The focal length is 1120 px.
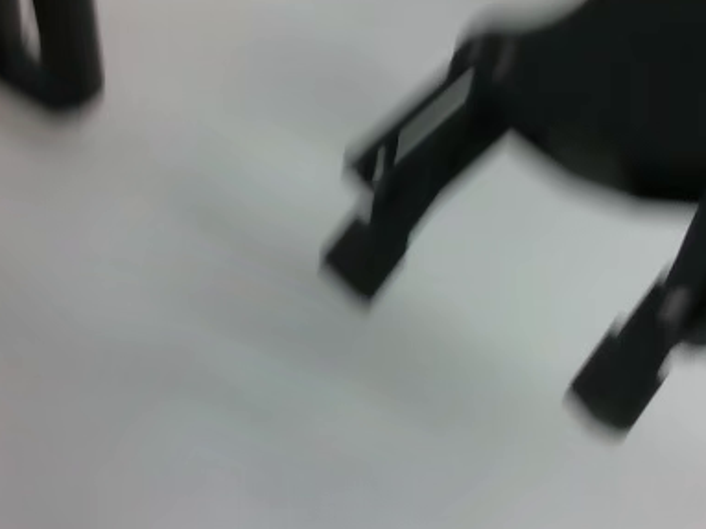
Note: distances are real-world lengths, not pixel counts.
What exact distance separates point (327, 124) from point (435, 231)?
0.061m

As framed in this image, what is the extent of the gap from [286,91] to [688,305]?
253mm

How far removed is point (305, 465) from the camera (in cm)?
33.1

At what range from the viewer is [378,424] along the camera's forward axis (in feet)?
1.143

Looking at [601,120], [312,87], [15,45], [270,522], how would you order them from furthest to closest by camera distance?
[312,87], [15,45], [270,522], [601,120]

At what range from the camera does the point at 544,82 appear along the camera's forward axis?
0.798 feet

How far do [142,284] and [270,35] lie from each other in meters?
0.142

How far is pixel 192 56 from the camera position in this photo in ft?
1.423

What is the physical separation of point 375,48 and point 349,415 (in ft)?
0.599

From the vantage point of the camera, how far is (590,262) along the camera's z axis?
424mm

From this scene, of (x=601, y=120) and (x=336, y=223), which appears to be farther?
(x=336, y=223)

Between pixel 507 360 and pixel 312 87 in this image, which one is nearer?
pixel 507 360

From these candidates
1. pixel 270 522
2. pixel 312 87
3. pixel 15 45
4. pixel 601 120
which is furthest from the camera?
pixel 312 87

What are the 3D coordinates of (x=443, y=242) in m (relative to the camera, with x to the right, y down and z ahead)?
(0.033, -0.008, 0.409)

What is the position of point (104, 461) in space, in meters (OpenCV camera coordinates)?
(-0.070, 0.056, 0.313)

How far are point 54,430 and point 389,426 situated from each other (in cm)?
10.3

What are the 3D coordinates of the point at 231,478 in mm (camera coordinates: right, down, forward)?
(-35, 62, 322)

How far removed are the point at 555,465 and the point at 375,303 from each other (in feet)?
0.262

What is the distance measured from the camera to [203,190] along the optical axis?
39.1 cm

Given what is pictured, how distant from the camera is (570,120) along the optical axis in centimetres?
23.8

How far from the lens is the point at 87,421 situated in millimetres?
320

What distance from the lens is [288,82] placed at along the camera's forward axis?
440 millimetres

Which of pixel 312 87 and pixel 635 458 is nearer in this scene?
pixel 635 458
